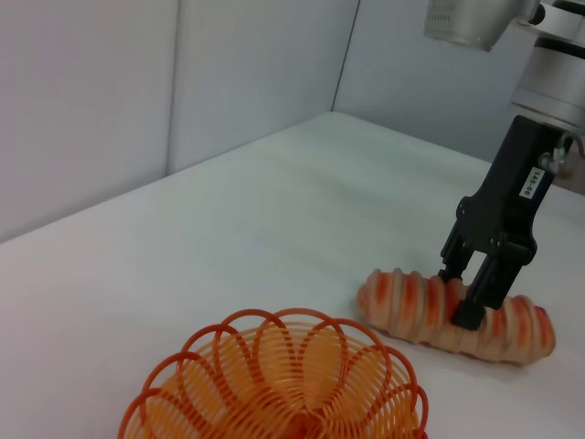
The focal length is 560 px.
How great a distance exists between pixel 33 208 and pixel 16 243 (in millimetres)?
32

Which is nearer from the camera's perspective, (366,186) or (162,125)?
(162,125)

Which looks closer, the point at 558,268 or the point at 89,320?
the point at 89,320

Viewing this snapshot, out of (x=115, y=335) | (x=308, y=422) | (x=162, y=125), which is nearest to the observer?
(x=308, y=422)

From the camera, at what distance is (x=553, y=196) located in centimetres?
72.1

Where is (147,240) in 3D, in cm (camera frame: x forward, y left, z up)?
(45.5, 11.3, -1.5)

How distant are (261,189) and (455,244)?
22.5cm

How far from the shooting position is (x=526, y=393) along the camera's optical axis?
382 millimetres

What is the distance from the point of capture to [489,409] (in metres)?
0.361

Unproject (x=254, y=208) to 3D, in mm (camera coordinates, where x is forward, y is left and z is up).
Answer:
(538, 31, 13)

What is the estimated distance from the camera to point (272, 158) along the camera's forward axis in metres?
0.656

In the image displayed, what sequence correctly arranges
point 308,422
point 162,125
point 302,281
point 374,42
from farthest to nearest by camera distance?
point 374,42
point 162,125
point 302,281
point 308,422

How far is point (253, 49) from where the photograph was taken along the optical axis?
60.7 centimetres

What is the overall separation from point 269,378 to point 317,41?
52.5cm

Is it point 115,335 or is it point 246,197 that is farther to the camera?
point 246,197

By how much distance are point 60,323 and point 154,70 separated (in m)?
0.238

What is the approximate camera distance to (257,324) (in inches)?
15.30

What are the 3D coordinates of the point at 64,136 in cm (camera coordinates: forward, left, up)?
(43.3, 17.1, 6.6)

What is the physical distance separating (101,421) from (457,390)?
0.223m

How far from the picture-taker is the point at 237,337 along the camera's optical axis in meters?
0.312

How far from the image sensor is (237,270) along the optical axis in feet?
1.454

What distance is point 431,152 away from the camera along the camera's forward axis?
2.573 ft

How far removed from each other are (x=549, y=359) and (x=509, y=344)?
5.3 cm
